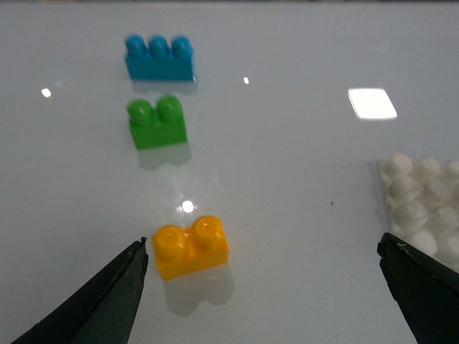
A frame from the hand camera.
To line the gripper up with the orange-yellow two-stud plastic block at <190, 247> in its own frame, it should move 4.1cm to the left and 10.1cm down.
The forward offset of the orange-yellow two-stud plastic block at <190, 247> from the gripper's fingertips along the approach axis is 9.9cm.
